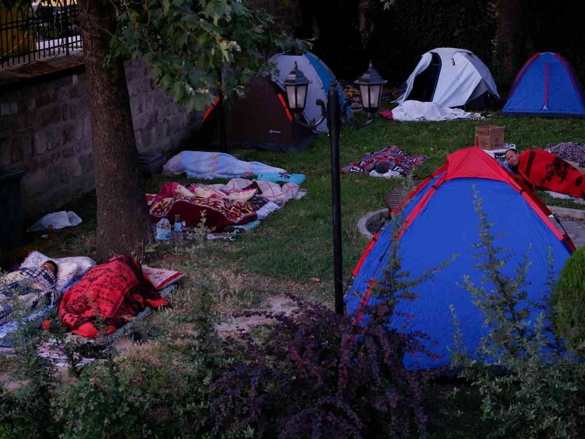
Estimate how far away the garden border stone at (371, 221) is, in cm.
818.8
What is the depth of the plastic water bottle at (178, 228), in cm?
778.9
